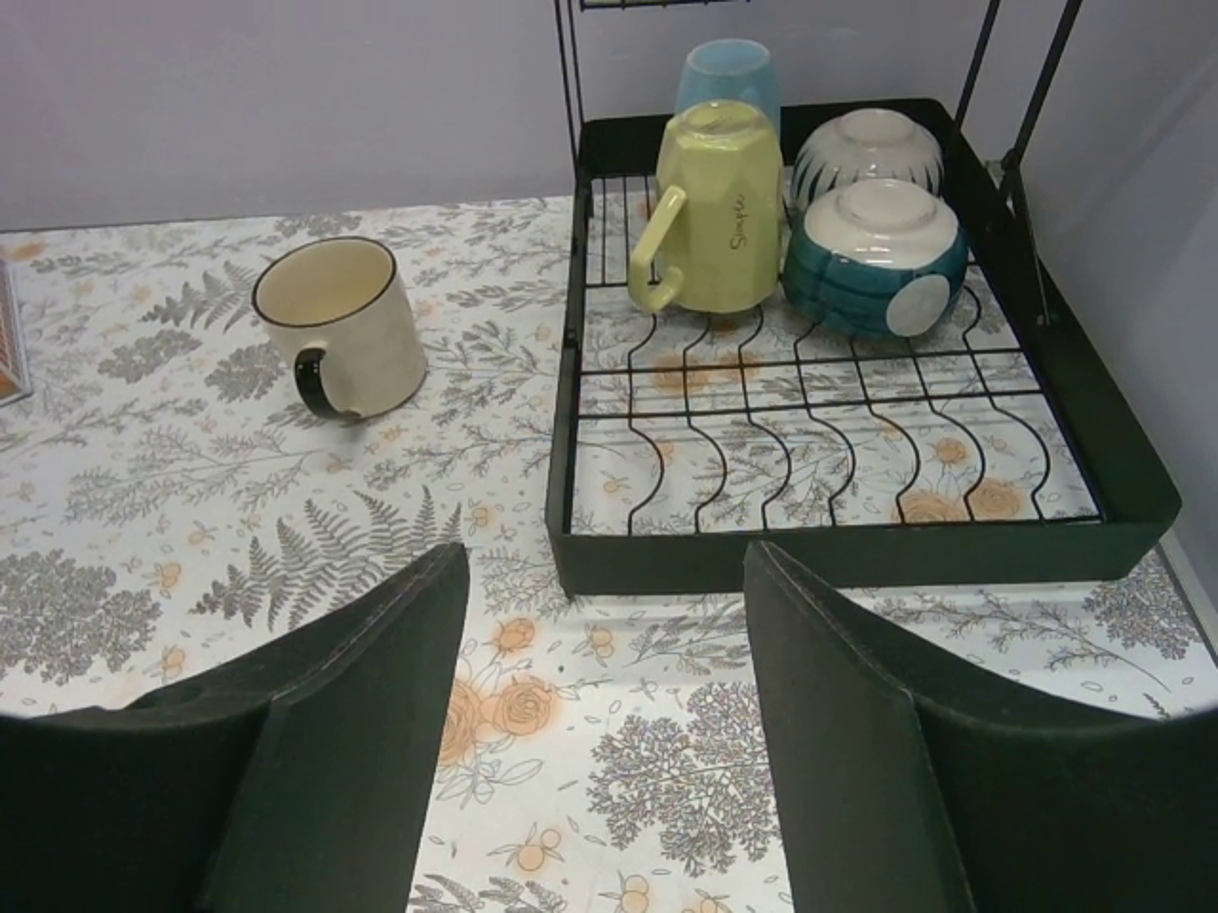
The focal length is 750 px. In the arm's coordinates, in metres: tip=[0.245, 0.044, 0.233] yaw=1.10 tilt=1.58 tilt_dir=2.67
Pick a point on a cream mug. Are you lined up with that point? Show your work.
Cream mug: pixel (362, 347)
Spot straight below the gripper: (652, 848)
Gap right in the image ≈ -0.164 m
Gap up in the image ≈ 0.262 m
Image right, in the arm's axes = (cos(yaw), sin(yaw)) = (cos(1.10), sin(1.10)) = (0.454, 0.891)
Image up, in the arm's axes = (-sin(yaw), cos(yaw)) = (-0.891, 0.454)
Move = gap right * image right + gap up * image up = -0.164 * (0.454, 0.891) + 0.262 * (-0.891, 0.454) = (-0.308, -0.027) m
New position = tip + move = (0.245, 0.044) + (-0.308, -0.027) = (-0.063, 0.017) m
Length of the move = sqrt((-0.308)^2 + (-0.027)^2) = 0.309 m
Lined up (within 0.02 m)? 0.309 >= 0.02, so no
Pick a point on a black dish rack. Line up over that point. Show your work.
Black dish rack: pixel (1097, 543)
Spot straight below the gripper: (652, 848)
Gap right in the image ≈ 0.207 m
Gap up in the image ≈ 0.111 m
Image right, in the arm's axes = (cos(yaw), sin(yaw)) = (cos(1.10), sin(1.10)) = (0.454, 0.891)
Image up, in the arm's axes = (-sin(yaw), cos(yaw)) = (-0.891, 0.454)
Move = gap right * image right + gap up * image up = 0.207 * (0.454, 0.891) + 0.111 * (-0.891, 0.454) = (-0.005, 0.235) m
New position = tip + move = (0.245, 0.044) + (-0.005, 0.235) = (0.240, 0.279) m
Length of the move = sqrt((-0.005)^2 + 0.235^2) = 0.235 m
Already lined up (within 0.02 m)? 0.235 >= 0.02, so no
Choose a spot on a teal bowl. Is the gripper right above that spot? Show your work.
Teal bowl: pixel (878, 255)
Spot straight below the gripper: (652, 848)
Gap right in the image ≈ 0.146 m
Gap up in the image ≈ 0.300 m
Image right, in the arm's axes = (cos(yaw), sin(yaw)) = (cos(1.10), sin(1.10)) = (0.454, 0.891)
Image up, in the arm's axes = (-sin(yaw), cos(yaw)) = (-0.891, 0.454)
Move = gap right * image right + gap up * image up = 0.146 * (0.454, 0.891) + 0.300 * (-0.891, 0.454) = (-0.201, 0.266) m
New position = tip + move = (0.245, 0.044) + (-0.201, 0.266) = (0.044, 0.310) m
Length of the move = sqrt((-0.201)^2 + 0.266^2) = 0.333 m
Lined up (within 0.02 m)? 0.333 >= 0.02, so no
